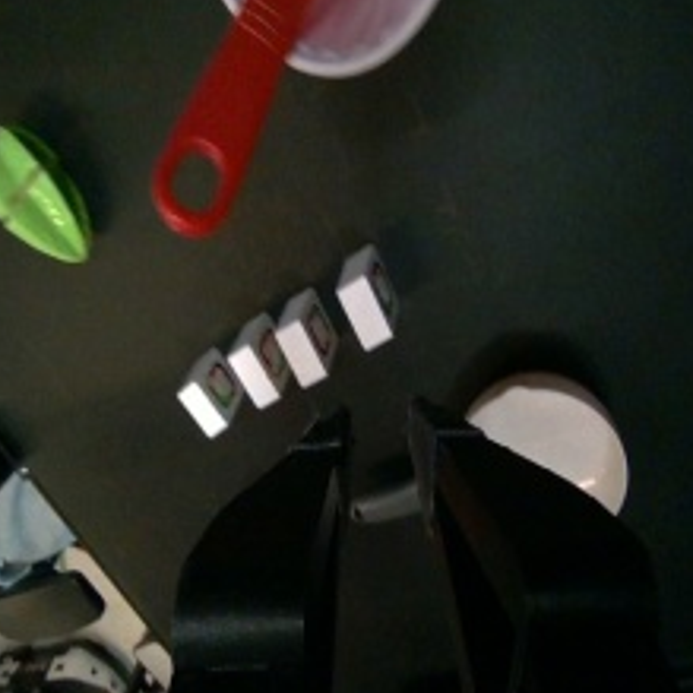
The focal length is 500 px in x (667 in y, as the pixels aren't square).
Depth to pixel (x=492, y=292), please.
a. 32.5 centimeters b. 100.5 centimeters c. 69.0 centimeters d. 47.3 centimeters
a
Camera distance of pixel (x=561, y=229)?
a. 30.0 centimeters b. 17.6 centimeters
a
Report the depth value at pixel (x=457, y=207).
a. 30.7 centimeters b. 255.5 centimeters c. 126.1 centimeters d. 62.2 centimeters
a
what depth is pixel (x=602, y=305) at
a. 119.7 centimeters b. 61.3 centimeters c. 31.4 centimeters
c
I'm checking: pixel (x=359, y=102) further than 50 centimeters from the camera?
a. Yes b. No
b
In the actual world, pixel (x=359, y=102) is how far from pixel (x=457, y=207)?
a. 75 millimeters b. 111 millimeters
a
